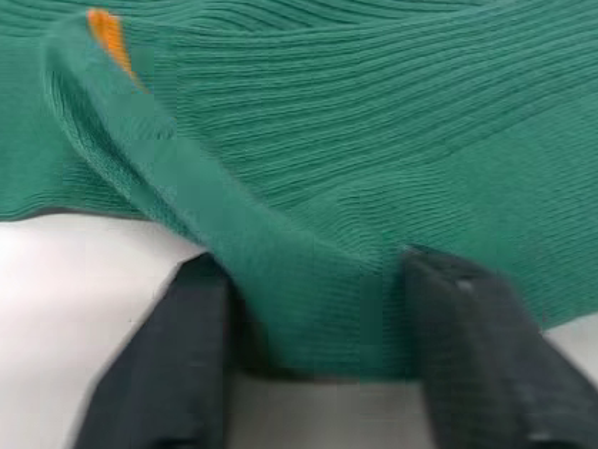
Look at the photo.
Quick one: depth of the green cloth at pixel (283, 167) (millimeters)?
Approx. 108 millimetres.
Depth ordering question: the surface at (154, 19) in front of the surface at (343, 408) relative to the camera?
No.
Compute the depth of the surface at (430, 344) in camera coordinates. In millimeters, please.
Approx. 75 millimetres.
What is the depth value of the surface at (413, 53) (millimeters)?
Approx. 129 millimetres.
What's the distance between the surface at (30, 355) and the green cloth at pixel (283, 167) (millimeters)?
Approx. 55 millimetres.
distance the surface at (154, 19) and the surface at (413, 53)
In millimeters, please.
Approx. 59 millimetres.
What is the true 3D distance from the surface at (293, 237) to the surface at (106, 104) (millimeters)?
Approx. 38 millimetres.
